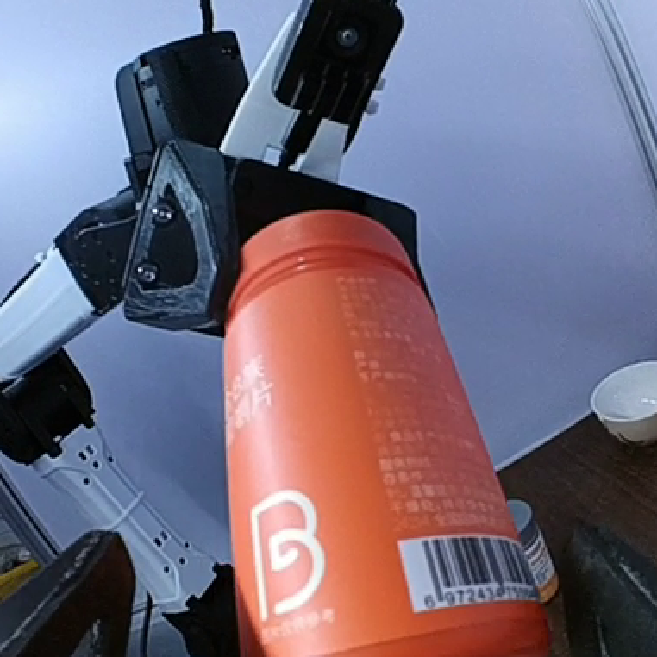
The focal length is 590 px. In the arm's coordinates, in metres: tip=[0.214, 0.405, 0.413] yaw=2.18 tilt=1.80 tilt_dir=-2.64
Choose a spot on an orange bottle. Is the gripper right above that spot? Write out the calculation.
Orange bottle: pixel (375, 542)
Where the gripper would land: (345, 567)
Gap right in the picture ≈ 0.009 m
Gap up in the picture ≈ -0.013 m, after correcting for the viewing angle (in raw pixels, the point is above the landing spot)
Picture right, in the arm's axes = (cos(yaw), sin(yaw)) = (cos(2.18), sin(2.18)) = (-0.572, 0.820)
Picture up, in the arm's axes = (-sin(yaw), cos(yaw)) = (-0.820, -0.572)
Move = gap right · picture right + gap up · picture up = 0.009 · (-0.572, 0.820) + (-0.013) · (-0.820, -0.572) = (0.006, 0.015) m
Goal = tip + move = (0.214, 0.405) + (0.006, 0.015) = (0.220, 0.420) m
Length of the move = √(0.006² + 0.015²) = 0.016 m
Lined up (within 0.02 m)? 0.016 < 0.02, so yes
